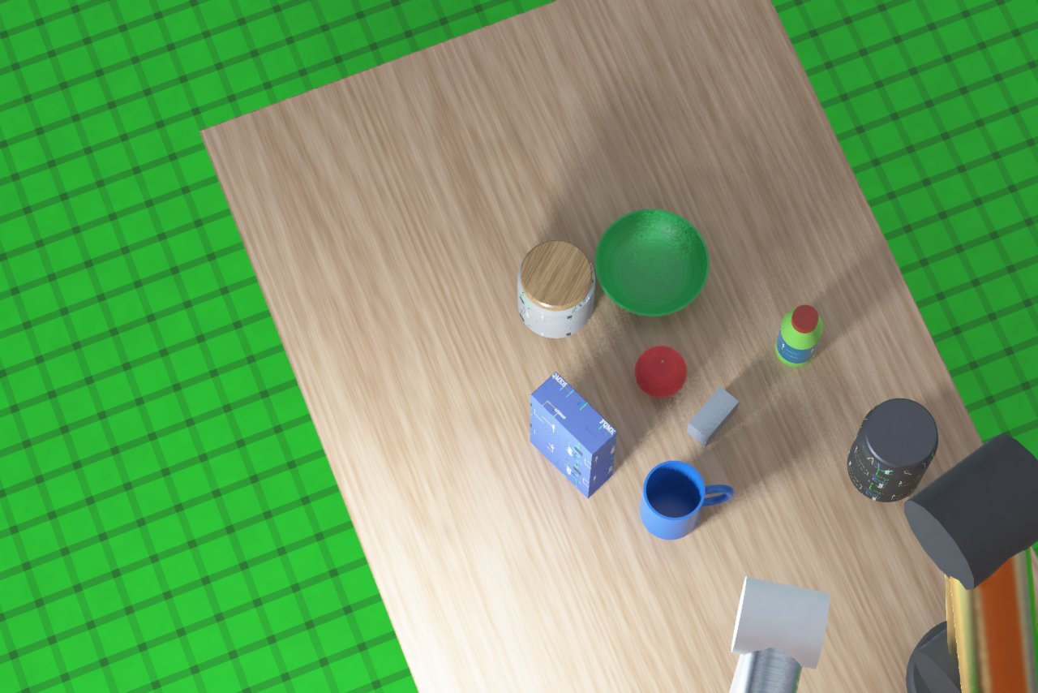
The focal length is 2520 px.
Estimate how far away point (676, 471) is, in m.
2.85
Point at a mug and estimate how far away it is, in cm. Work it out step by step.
Pixel: (676, 499)
Opposite edges: (662, 538), (697, 472)
Span in the image = sqrt((697 - 662)^2 + (538 - 472)^2) = 75 px
True span ≈ 8.8 cm
Distance = focal length * true span / span in the image = 2520 * 8.8 / 75 = 295.7 cm
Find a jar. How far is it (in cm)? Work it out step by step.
Pixel: (555, 289)
Opposite edges: (517, 289), (594, 289)
Span in the image = 594 - 517 = 77 px
True span ≈ 8.7 cm
Distance = focal length * true span / span in the image = 2520 * 8.7 / 77 = 284.7 cm
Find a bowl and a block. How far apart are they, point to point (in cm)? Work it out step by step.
Bowl: pixel (652, 262), depth ≈ 299.0 cm
Block: pixel (712, 416), depth ≈ 289.5 cm
Offset across the image ≈ 19.1 cm
Depth offset = 299.0 - 289.5 = 9.5 cm
Straight-line distance = sqrt(offset across the image^2 + depth offset^2) = sqrt(19.1^2 + 9.5^2) = 21.3 cm
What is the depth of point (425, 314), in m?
2.97
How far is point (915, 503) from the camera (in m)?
2.39
